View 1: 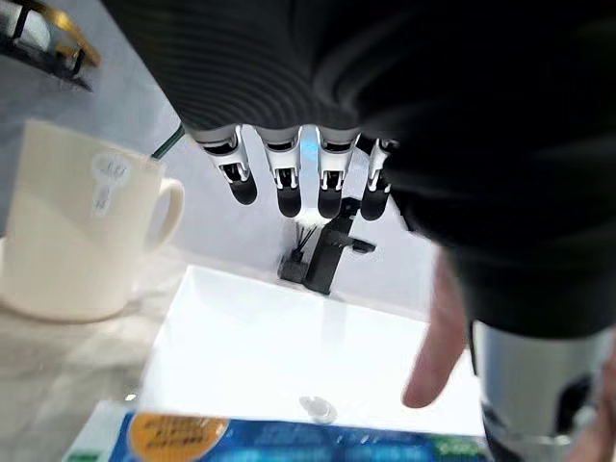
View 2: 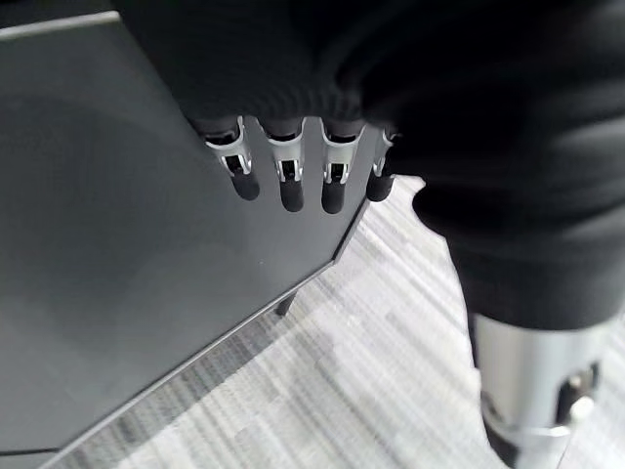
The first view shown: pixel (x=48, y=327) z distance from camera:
6.8 in
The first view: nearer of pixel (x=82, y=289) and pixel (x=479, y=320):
pixel (x=479, y=320)
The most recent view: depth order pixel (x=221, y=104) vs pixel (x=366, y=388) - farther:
pixel (x=366, y=388)
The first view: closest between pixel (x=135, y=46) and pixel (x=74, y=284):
pixel (x=135, y=46)
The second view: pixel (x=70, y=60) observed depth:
3.3 in
